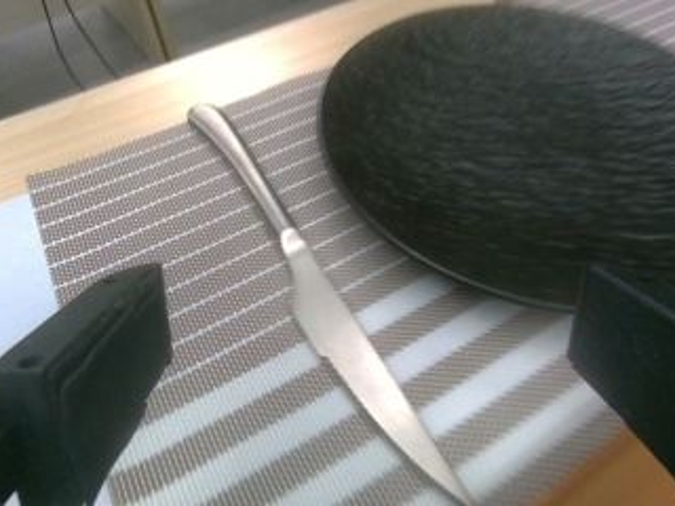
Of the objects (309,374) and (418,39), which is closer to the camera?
(309,374)

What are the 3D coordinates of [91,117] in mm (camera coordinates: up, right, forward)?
(78, -140, 256)

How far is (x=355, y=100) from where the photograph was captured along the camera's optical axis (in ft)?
0.760

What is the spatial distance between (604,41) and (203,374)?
0.912 ft

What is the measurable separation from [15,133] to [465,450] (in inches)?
10.90

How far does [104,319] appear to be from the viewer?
0.227 ft

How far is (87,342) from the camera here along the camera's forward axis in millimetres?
64

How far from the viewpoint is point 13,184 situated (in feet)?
0.747

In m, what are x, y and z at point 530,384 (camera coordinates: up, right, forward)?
(-0.049, 0.072, 0.172)

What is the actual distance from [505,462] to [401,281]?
0.078 metres

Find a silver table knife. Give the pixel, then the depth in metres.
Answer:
[332, 317], 0.187 metres

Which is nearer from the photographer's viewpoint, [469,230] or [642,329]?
[642,329]

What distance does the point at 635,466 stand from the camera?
15.3cm

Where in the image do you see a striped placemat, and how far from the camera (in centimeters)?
[218, 412], 16.5 centimeters

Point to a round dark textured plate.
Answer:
(555, 148)

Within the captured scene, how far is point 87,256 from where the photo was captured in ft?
0.667

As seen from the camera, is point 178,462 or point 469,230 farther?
point 469,230

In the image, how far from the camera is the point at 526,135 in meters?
0.232

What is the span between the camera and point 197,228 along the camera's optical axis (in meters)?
0.213
